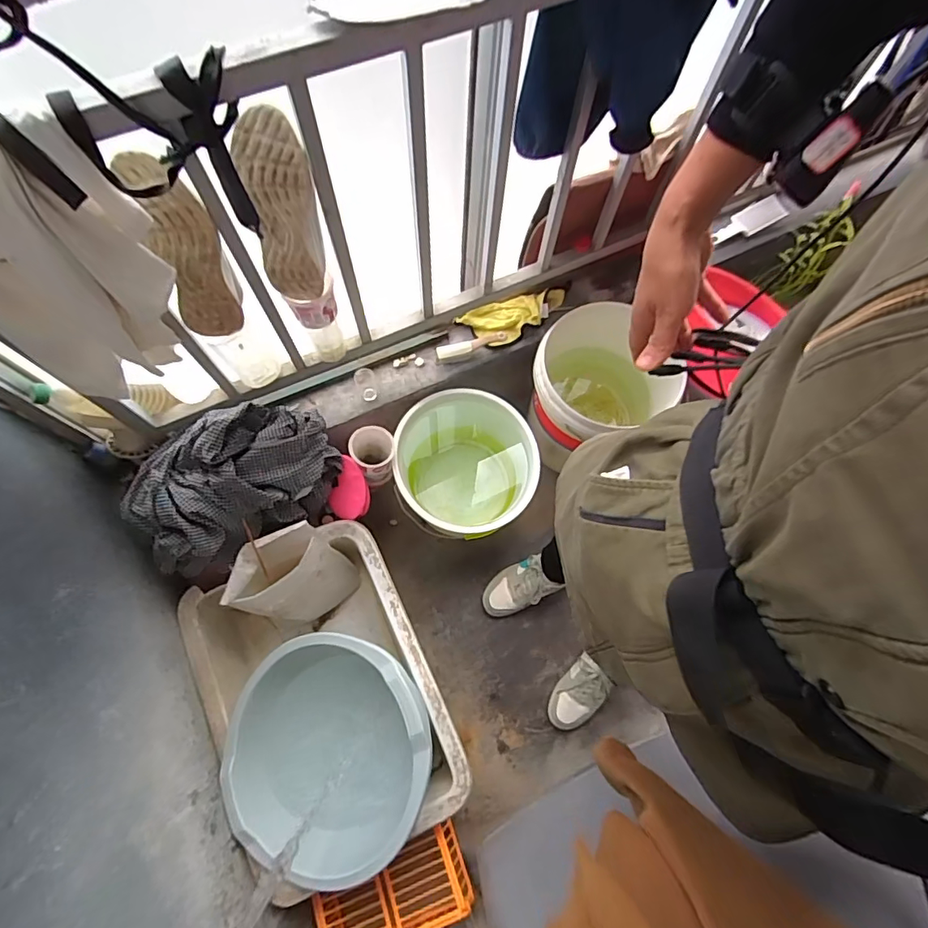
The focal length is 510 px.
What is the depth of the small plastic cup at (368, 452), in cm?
106.9
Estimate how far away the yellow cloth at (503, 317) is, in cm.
113.5
